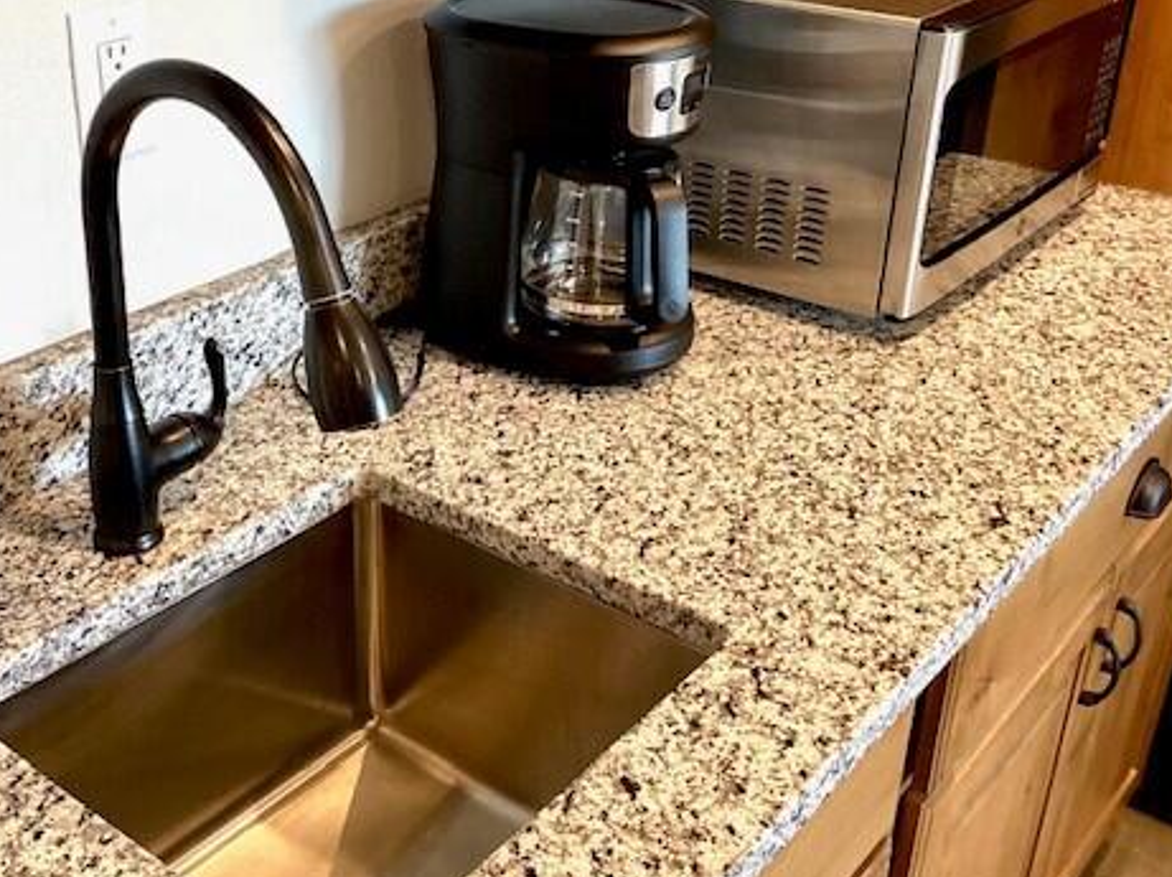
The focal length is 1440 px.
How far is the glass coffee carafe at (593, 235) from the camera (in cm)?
121.3
